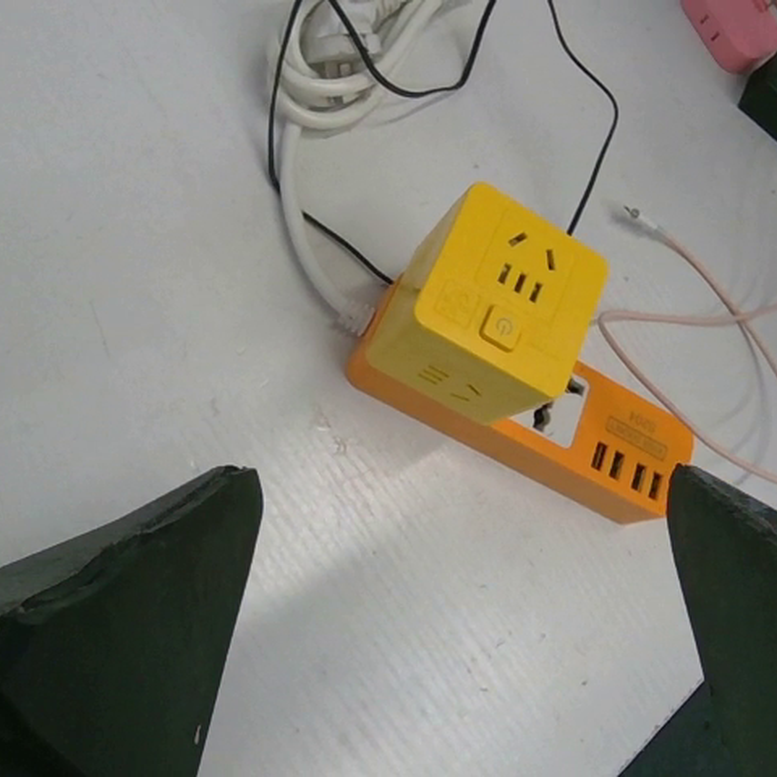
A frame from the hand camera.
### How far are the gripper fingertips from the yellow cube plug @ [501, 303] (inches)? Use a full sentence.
The distance separating the yellow cube plug @ [501, 303] from the fingertips is 3.6 in.

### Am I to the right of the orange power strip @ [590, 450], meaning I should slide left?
no

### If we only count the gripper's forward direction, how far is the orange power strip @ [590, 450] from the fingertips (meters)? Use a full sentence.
Depth-wise, along the approach, the orange power strip @ [590, 450] lies in front of the fingers by 0.092 m.

